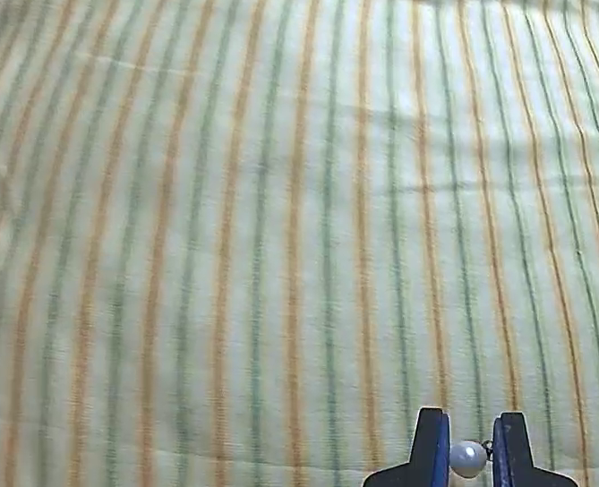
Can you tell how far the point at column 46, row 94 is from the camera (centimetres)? 16.5cm.
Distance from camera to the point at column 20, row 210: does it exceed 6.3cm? Yes.
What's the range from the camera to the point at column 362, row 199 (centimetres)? 15.4cm.
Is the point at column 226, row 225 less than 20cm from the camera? Yes.
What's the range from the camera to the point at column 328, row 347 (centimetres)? 13.5cm.
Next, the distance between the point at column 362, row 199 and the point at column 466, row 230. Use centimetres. 3.1cm.
